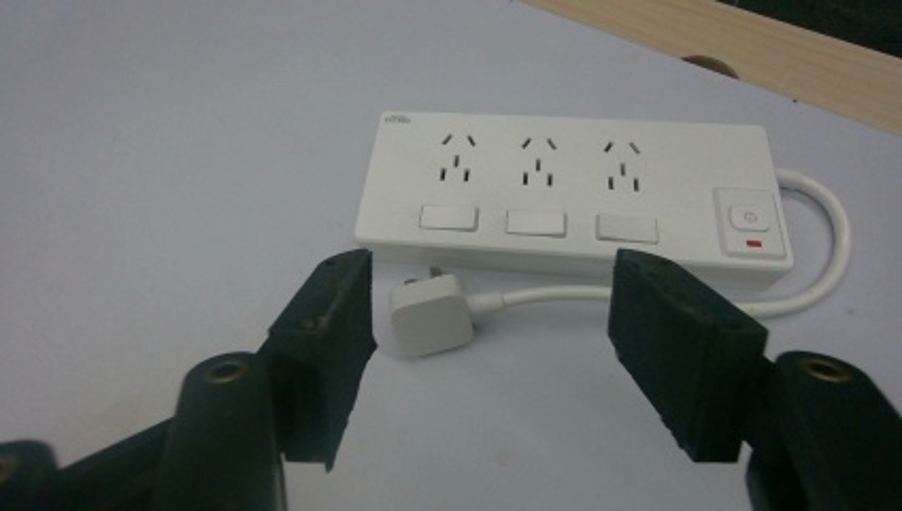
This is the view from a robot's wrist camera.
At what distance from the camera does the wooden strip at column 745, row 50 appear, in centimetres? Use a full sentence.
In camera coordinates, the wooden strip at column 745, row 50 has a depth of 33.3 cm.
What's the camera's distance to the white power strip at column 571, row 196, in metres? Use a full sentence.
The camera is separated from the white power strip at column 571, row 196 by 0.237 m.
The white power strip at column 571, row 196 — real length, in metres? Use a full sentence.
Lengthwise, the white power strip at column 571, row 196 comes in at around 0.210 m.
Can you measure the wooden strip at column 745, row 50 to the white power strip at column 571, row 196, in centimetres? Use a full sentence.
Between the wooden strip at column 745, row 50 and the white power strip at column 571, row 196, the distance is 21.6 cm.
